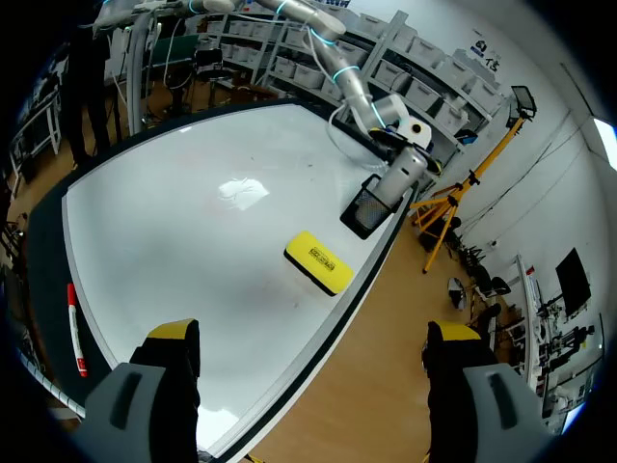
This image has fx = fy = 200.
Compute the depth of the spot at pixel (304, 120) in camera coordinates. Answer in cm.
64.8 cm
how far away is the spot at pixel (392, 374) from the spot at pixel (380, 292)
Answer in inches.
23.4 in
